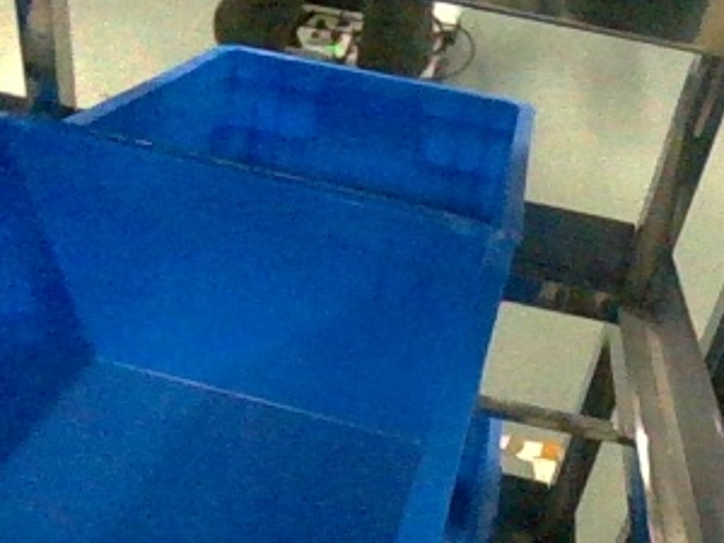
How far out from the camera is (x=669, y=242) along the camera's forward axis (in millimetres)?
915

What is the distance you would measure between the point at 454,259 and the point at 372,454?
0.145 meters

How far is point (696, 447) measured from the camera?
694 millimetres

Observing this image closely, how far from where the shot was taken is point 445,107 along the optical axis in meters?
0.968

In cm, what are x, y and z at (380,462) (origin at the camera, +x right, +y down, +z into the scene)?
(1.2, 12.5, 62.6)

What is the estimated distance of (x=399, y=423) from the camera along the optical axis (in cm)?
64.3

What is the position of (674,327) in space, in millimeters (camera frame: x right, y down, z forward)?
(277, 50, 847)

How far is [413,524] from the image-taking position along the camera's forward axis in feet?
1.160

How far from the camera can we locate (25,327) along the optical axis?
66.1cm

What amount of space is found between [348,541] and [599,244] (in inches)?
19.78

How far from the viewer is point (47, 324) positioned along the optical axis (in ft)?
2.182

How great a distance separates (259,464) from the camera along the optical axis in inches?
23.96

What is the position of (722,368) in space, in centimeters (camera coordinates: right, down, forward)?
(35.8, 9.6, 94.3)

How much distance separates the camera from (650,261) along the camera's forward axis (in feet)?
3.041

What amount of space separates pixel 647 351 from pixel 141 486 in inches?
18.11

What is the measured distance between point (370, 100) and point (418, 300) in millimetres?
423
